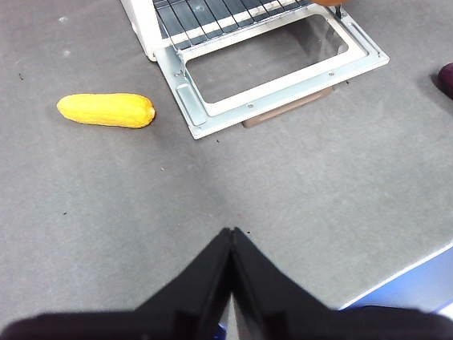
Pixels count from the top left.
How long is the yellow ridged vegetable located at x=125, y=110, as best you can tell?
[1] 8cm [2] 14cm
[2]

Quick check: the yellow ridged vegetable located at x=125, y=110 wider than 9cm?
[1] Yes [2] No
[2]

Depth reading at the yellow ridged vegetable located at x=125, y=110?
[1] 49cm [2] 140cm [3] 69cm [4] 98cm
[1]

